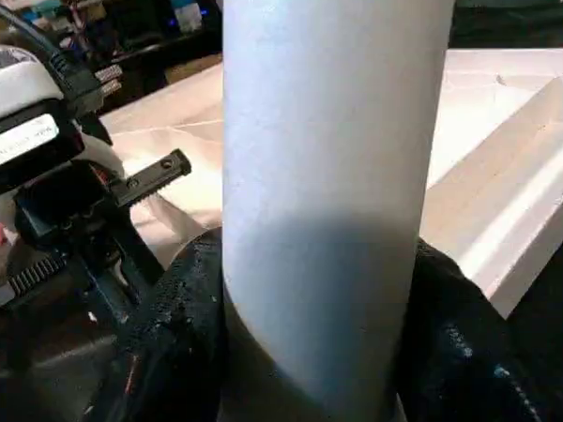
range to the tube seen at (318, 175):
6.4 centimetres
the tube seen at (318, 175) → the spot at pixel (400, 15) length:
2.8 centimetres
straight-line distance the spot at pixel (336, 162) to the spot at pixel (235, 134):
1.9 centimetres
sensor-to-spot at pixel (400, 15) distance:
5.8 centimetres
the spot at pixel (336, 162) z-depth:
6.3 centimetres
